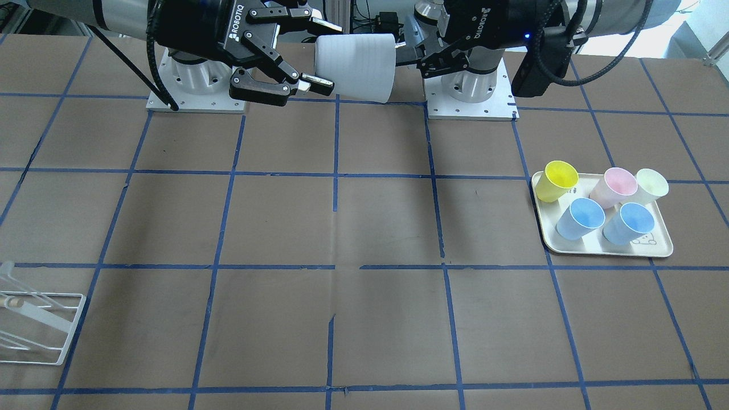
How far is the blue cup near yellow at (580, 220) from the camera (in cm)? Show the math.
Physical span: about 9.9 cm
Edge pixels: (565, 238), (595, 203)
Span in the image = sqrt((595 - 565)^2 + (238 - 203)^2) = 46 px
Focal length: about 400 px
Distance = focal length * physical span / span in the image = 400 * 9.9 / 46 = 86.1 cm
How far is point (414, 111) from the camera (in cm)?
108.4
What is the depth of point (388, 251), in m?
0.873
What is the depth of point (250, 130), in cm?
103.0
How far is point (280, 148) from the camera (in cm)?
100.2
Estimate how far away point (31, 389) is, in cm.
70.6
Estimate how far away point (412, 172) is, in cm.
98.6
